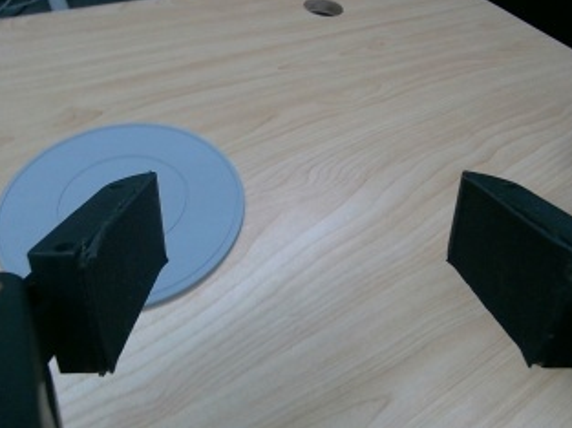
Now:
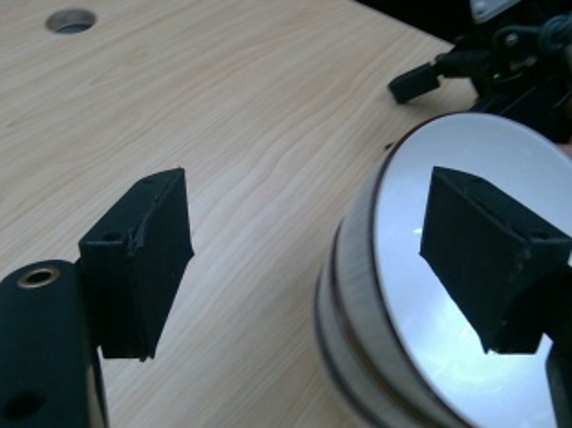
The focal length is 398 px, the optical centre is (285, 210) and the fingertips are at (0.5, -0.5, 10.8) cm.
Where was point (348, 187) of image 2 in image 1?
[561, 187]
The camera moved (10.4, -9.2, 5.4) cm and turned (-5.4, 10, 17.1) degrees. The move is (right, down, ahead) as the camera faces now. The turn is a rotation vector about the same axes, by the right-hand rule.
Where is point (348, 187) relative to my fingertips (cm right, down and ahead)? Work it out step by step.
Same point in image 1: (561, 187)
Lens distortion: small
Without the rotation = (561, 187) rotated by (5.4, -10, -17.1) degrees = (451, 89)
Shift in x = 451 - 348 = 103 px
Pixels from centre = 451 - 285 = 166 px
Depth = (focal length × move right - pixels from centre × move ahead) / shift = (398 × 10.4 - 166 × 5.4) / 103 = (4139.2 - 896.4) / 103 = 3242.8 / 103 = 31.5 cm
Right of the camera = (x - centre x) × depth / focal length = (348 - 285) × 31.5 / 398 = 5.0 cm
Down from the camera = (y - centre y) × depth / focal length = (187 - 210) × 31.5 / 398 = -1.8 cm
Offset = (right, down, depth) - fingertips = (5.0, -1.8, 31.5) - (0.5, -0.5, 10.8) = (4.5, -1.3, 20.7) cm
If I closed now, would that point be between the fingertips? no
